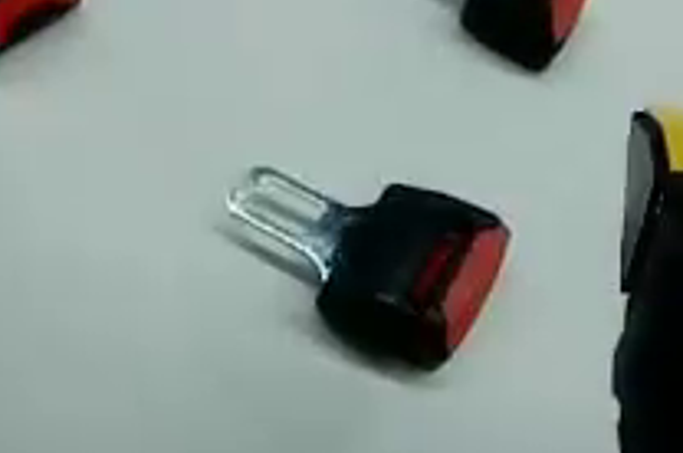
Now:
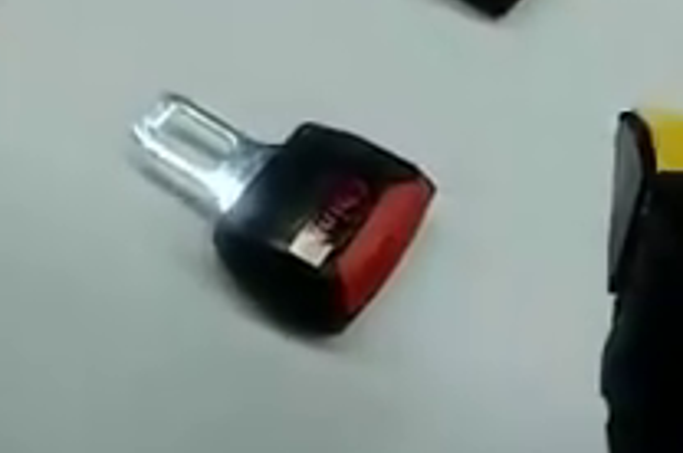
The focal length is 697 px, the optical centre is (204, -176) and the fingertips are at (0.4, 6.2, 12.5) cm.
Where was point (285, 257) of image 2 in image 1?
[391, 308]
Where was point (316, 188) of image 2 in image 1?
[414, 243]
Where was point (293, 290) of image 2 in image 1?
[395, 338]
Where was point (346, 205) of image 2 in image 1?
[443, 256]
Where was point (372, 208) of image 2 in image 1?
[465, 256]
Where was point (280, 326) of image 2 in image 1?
[381, 372]
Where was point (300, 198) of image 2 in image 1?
[401, 254]
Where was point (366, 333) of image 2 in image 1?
[459, 371]
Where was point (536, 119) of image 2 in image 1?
[584, 164]
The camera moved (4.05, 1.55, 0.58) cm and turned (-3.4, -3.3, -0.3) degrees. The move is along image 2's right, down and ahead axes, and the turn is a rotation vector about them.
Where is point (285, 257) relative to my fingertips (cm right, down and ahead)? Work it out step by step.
Same point in image 1: (391, 308)
Lens distortion: too large to triangulate
Estimated depth ~ 15.3 cm
Right of the camera ~ 2.1 cm
Down from the camera ~ 11.1 cm
Offset = (right, down, depth) - fingertips = (2.1, 11.1, 15.3) - (0.4, 6.2, 12.5) = (1.7, 4.9, 2.8) cm
Between the fingers? no
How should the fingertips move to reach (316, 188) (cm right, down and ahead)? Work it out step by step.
Same point in image 1: (414, 243)
Lens distortion: too large to triangulate
Estimated depth ~ 16.8 cm
Right of the camera ~ 3.0 cm
Down from the camera ~ 9.9 cm
Offset = (right, down, depth) - fingertips = (3.0, 9.9, 16.8) - (0.4, 6.2, 12.5) = (2.6, 3.7, 4.3) cm
Between the fingers? no
